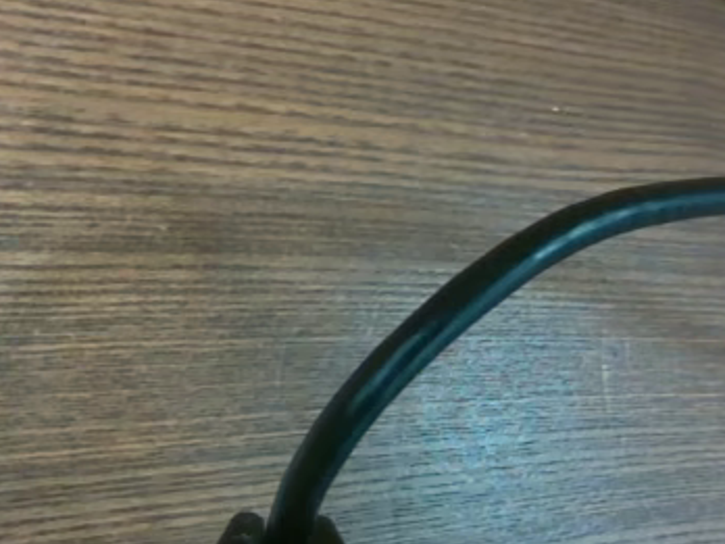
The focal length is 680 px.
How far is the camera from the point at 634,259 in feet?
0.590

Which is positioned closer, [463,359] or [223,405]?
[223,405]

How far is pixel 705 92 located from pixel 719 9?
28 millimetres

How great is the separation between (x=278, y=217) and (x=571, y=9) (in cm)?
10.1

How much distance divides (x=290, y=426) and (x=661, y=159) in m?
0.125

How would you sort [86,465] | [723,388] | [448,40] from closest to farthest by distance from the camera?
1. [86,465]
2. [448,40]
3. [723,388]

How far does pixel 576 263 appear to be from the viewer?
0.171 m

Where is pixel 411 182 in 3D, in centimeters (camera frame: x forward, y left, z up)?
(15.2, -1.0, 1.9)

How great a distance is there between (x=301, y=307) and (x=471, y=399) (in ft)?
0.147

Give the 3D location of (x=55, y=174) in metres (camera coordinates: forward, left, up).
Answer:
(0.117, 0.055, 0.018)

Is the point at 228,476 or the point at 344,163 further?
the point at 344,163

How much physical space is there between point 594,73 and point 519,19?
0.083ft

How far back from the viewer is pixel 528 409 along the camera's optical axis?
0.158 m

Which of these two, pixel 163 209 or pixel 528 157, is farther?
pixel 528 157

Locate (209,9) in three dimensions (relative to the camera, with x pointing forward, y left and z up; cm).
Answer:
(13.6, 3.1, 5.3)

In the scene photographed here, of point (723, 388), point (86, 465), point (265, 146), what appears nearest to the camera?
point (86, 465)

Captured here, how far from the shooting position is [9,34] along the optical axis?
0.384 feet

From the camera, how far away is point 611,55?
0.613 feet

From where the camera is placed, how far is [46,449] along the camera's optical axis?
109 millimetres

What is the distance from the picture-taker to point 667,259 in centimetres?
18.6

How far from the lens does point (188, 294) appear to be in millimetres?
125

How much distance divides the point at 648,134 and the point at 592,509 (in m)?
0.098

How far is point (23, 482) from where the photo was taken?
107 mm
